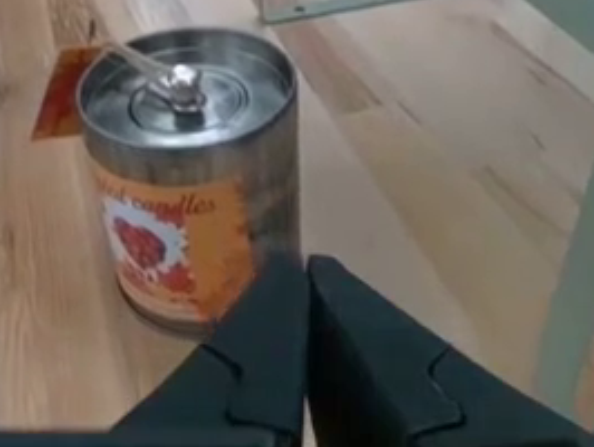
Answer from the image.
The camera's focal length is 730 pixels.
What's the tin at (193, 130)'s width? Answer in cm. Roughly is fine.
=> Just about 7 cm.
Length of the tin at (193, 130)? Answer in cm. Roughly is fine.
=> It measures roughly 11 cm.
